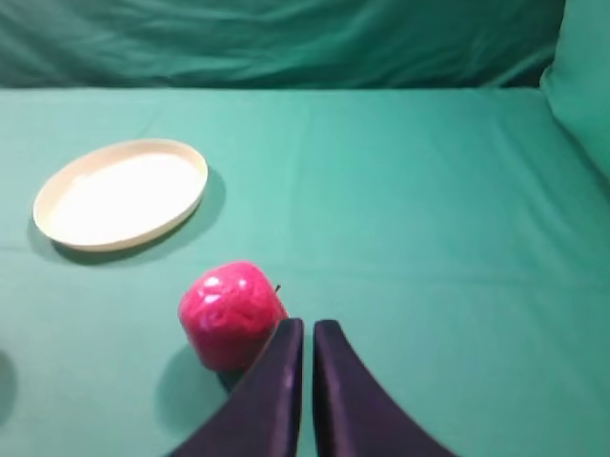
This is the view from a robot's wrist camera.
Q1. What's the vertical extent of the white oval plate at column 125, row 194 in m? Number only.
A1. 0.020

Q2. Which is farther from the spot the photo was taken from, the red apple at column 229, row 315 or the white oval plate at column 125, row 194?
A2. white oval plate

